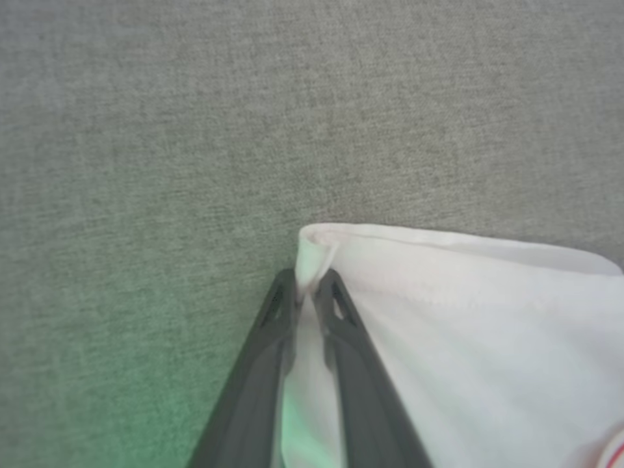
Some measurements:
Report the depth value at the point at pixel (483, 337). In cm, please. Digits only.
10.3

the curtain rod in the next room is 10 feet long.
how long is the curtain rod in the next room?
the curtain rod is 10 feet long.

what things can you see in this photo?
white fabric, grey woven surface, dark gripper jaws, part of a red-edged thing

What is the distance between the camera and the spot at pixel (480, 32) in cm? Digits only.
10.4

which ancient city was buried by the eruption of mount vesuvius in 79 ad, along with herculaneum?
pompeii was buried by that eruption.

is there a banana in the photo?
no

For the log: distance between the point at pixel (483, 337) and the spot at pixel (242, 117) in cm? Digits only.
10.2

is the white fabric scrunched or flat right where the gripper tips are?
scrunched

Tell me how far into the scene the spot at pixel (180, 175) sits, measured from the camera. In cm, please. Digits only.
9.2

